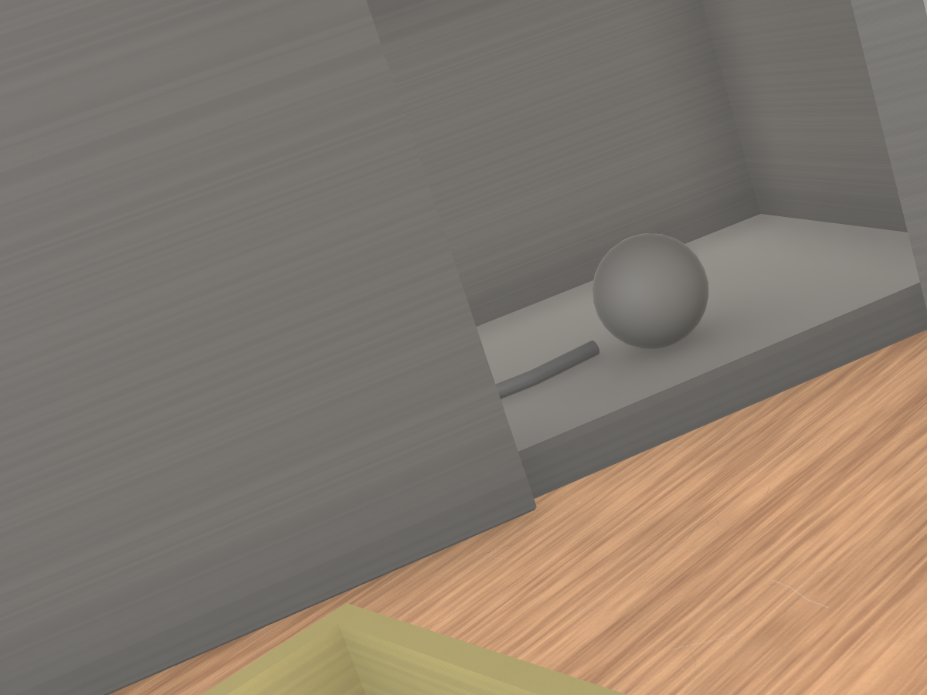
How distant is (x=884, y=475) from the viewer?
1.232ft

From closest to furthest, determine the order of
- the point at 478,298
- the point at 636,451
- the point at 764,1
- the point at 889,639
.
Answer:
the point at 889,639 → the point at 636,451 → the point at 764,1 → the point at 478,298

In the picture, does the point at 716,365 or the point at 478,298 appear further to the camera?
the point at 478,298

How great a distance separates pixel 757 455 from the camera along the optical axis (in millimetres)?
418

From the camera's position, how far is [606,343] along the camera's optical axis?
0.526 m

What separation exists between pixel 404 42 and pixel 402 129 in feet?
0.680

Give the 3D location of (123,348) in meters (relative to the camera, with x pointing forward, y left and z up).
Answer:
(0.384, 0.098, 0.000)

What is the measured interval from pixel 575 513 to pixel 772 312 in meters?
0.126

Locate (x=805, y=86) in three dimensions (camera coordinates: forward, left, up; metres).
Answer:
(0.569, -0.146, 0.112)

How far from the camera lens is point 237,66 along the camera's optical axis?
0.380 meters

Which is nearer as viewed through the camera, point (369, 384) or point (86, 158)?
point (86, 158)

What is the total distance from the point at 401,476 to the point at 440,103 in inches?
9.44

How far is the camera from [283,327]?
39.6cm

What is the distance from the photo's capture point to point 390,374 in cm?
40.7

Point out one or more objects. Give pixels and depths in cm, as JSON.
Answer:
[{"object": "ball", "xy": [650, 290], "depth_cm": 47.3}]

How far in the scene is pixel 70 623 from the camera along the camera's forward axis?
39.2cm

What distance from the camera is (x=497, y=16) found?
601 millimetres

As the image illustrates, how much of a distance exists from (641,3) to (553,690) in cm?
43.3
